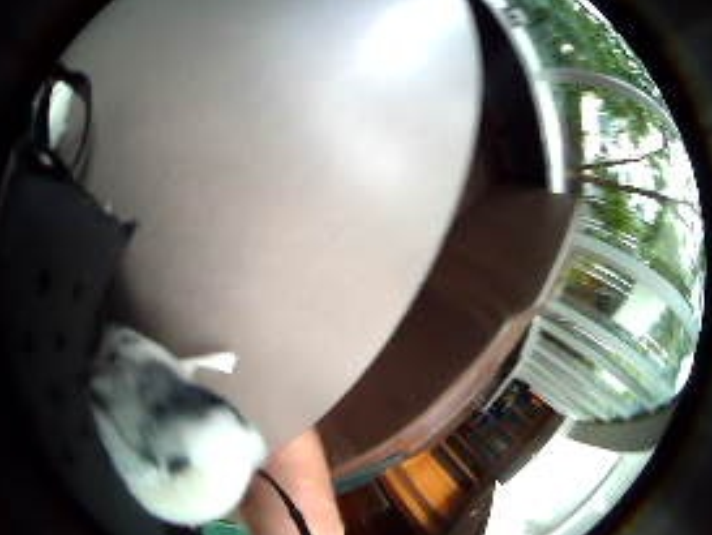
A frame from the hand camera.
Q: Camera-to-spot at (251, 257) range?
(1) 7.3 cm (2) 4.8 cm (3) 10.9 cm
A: 1
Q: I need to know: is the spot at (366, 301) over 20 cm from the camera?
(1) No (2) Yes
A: 1
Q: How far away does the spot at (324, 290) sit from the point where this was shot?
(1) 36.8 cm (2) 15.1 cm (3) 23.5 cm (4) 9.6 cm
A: 4
